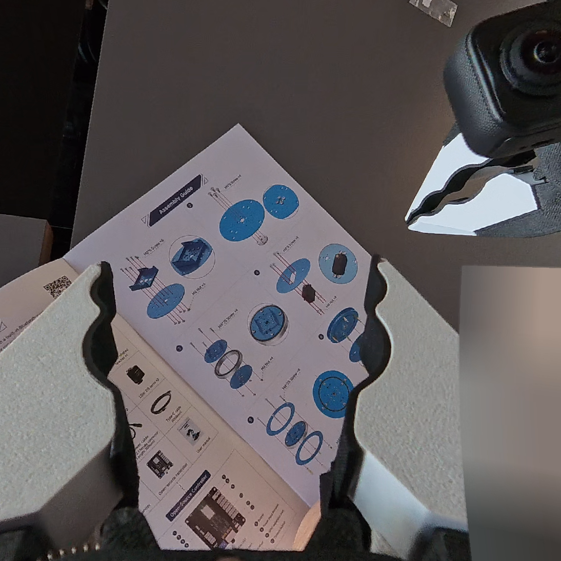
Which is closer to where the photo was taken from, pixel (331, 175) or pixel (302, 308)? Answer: Pretty sure it's pixel (302, 308).
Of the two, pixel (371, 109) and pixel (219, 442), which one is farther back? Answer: pixel (371, 109)
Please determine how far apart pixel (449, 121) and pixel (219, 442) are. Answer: Close to 17.3 inches.
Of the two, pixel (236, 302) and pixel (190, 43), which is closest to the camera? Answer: Pixel (236, 302) is closest.
